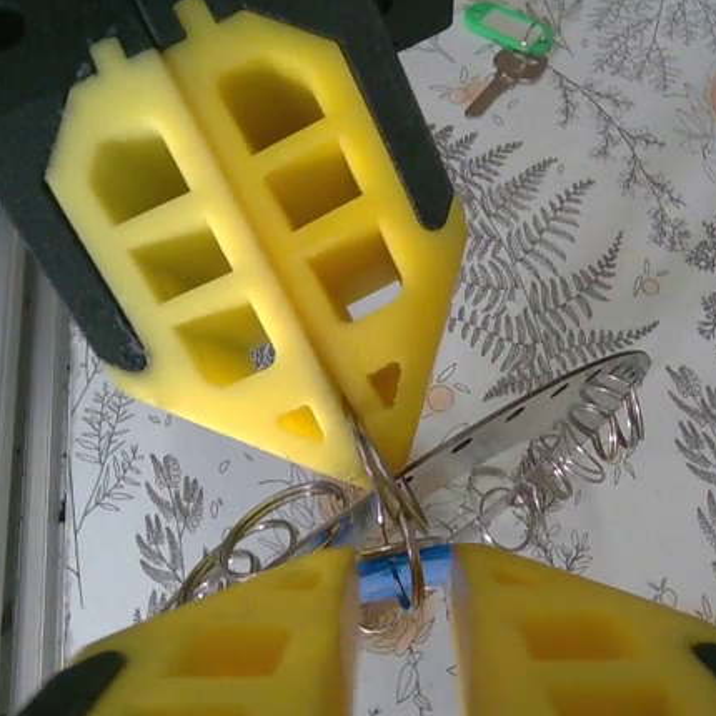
Input: Would you say the end effector should go up or down, in its camera view, to point directly at the green key?
Output: Up.
Input: For alignment with the green key, would you move the gripper left or right?
Output: Right.
Input: Along the gripper's pointing direction, would the green key lie beyond a 69 cm advance? (Y/N)
Output: N.
